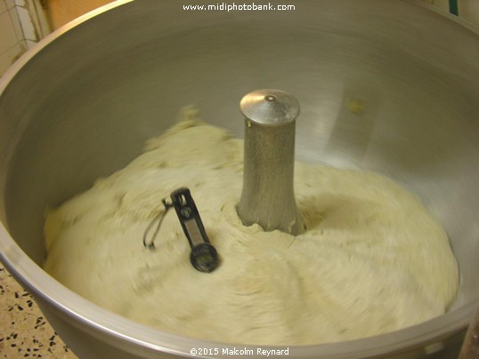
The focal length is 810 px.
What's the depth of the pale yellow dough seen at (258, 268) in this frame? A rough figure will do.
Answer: 44 in
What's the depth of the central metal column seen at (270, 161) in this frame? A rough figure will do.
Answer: 44 in
